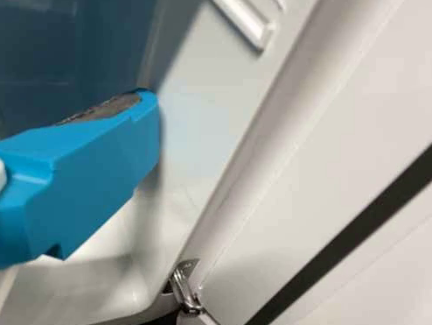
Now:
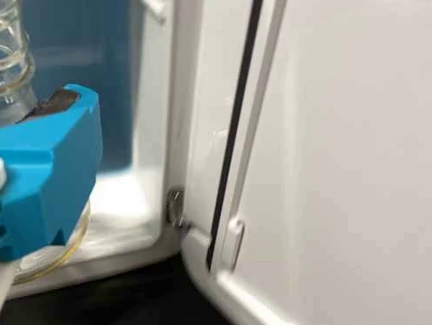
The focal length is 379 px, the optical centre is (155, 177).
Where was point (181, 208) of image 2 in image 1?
[189, 283]
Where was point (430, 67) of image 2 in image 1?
out of view
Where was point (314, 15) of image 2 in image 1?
out of view
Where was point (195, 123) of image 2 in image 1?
[259, 205]
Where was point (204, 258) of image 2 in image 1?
out of view
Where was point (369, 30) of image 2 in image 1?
out of view
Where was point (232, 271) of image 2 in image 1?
out of view
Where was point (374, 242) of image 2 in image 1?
out of view
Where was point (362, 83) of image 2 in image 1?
out of view
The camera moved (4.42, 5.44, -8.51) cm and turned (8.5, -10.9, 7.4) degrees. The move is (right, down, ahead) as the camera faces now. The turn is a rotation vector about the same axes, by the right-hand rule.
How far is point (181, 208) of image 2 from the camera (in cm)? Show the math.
Same point in image 1: (189, 283)
Lens distortion: small
With the camera's turn undone = (189, 283) rotated by (-8.5, 10.9, -7.4) degrees = (287, 342)
Parallax in y = 342 − 208 = 134 px
Pixels from centre = 342 − 177 = 165 px
Depth = (focal length × move down − pixels from centre × move ahead) / parallax = (379 × 5.44 − 165 × (-8.51)) / 134 = (2061.76 − (-1404.15)) / 134 = 3465.91 / 134 = 25.9 cm
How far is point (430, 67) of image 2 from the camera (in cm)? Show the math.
Same point in image 1: out of view, so can't triangulate
Depth ≈ 12.0 cm
